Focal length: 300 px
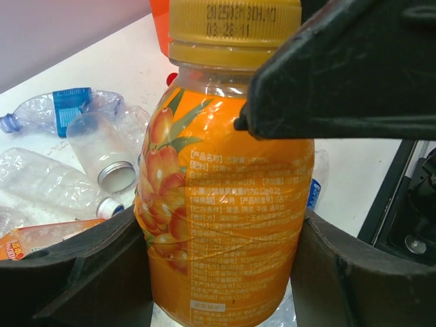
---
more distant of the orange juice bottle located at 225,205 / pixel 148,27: pixel 148,27
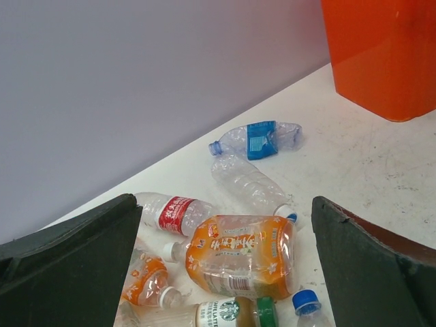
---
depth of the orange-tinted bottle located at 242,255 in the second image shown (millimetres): 382
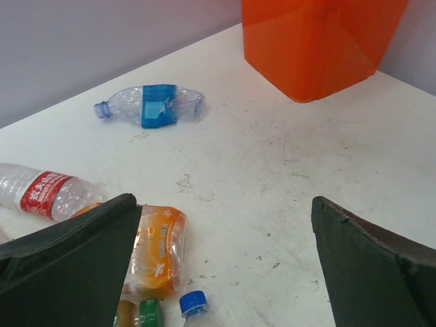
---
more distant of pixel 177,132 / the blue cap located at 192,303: pixel 177,132
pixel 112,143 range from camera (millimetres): 547
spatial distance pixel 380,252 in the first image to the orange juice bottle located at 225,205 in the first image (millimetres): 43
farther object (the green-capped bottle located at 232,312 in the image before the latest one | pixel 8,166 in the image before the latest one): pixel 8,166 in the image before the latest one
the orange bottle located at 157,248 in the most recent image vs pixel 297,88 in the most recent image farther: pixel 297,88 in the most recent image
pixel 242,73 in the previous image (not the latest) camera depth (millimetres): 776
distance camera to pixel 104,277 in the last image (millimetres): 112
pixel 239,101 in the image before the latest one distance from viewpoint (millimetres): 807
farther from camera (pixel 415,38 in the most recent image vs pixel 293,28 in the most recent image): pixel 415,38 in the most recent image
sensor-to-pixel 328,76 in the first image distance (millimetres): 56
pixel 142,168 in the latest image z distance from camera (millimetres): 505
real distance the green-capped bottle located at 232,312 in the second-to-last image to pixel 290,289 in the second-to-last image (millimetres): 79
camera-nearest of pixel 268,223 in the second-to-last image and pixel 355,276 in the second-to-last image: pixel 355,276 in the second-to-last image
